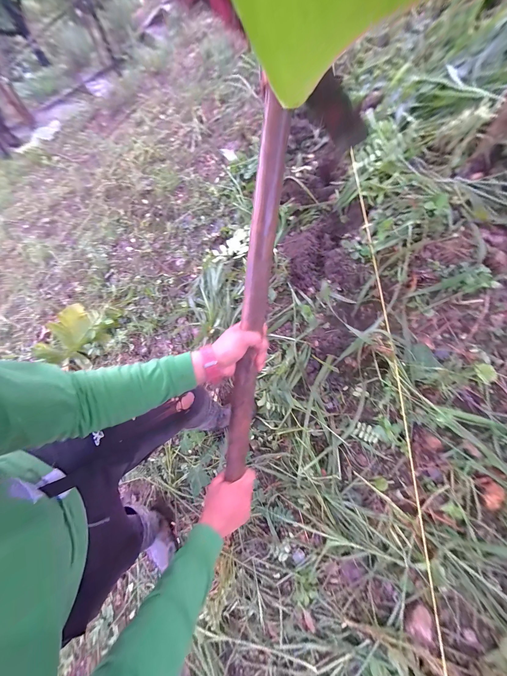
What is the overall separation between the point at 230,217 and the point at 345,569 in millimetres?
1527

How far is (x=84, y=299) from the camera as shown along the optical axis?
1673mm

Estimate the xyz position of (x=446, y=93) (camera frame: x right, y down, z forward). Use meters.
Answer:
(0.738, -0.937, 0.915)

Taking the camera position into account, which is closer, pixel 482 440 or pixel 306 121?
pixel 482 440

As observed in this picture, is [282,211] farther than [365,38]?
No

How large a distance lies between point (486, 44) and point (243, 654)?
7.584 ft

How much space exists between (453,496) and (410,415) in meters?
0.219

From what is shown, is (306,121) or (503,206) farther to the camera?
(306,121)

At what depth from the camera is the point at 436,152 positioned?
0.921 metres

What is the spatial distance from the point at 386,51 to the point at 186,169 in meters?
1.203

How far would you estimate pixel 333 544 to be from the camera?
26.78 inches

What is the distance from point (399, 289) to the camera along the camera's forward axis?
0.853 metres

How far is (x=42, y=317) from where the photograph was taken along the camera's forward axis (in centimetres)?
189.4

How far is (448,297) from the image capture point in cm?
77.5

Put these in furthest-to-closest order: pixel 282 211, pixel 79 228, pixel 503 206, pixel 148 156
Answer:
pixel 79 228
pixel 148 156
pixel 282 211
pixel 503 206

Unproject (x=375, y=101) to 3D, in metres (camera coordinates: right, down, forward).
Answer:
(0.561, -1.086, 1.095)

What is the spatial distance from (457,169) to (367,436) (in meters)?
1.008

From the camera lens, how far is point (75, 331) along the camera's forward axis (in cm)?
148.9

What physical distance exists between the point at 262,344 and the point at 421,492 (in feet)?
2.329

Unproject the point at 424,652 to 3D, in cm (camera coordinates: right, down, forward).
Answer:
(44.2, 81.1, 61.6)

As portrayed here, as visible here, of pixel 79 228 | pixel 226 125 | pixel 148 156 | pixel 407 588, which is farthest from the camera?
pixel 79 228

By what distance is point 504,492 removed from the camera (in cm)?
62.1

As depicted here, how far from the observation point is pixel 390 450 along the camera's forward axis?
773 mm
